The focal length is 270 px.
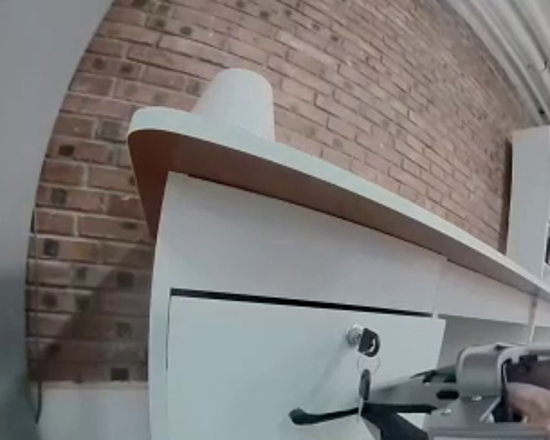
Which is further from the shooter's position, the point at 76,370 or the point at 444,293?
the point at 76,370

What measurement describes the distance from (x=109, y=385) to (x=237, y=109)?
68.6 cm

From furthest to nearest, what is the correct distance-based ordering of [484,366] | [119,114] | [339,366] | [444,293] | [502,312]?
[119,114] > [502,312] > [444,293] > [339,366] > [484,366]

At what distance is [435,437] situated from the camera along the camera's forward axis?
8.3 cm

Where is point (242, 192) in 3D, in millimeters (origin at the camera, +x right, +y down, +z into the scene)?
(-24, -21, 210)

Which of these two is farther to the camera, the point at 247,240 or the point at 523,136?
the point at 523,136

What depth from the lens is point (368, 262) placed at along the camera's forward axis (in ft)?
0.826

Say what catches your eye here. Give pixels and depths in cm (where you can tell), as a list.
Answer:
- keyed lock [363,341]: 20.6 cm
- black handle [316,419]

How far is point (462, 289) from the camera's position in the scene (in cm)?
33.6

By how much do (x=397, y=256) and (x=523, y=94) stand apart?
8.823ft

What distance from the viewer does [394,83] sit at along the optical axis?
1.089 metres

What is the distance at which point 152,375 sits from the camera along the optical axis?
165mm

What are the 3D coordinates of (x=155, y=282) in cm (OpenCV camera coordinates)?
(-8.0, 3.7, 17.8)

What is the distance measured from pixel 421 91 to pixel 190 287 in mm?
1368

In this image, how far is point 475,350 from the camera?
0.127 m

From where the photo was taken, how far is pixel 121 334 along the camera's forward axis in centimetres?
60.6

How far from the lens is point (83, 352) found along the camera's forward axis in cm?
56.2

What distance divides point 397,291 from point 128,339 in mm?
643
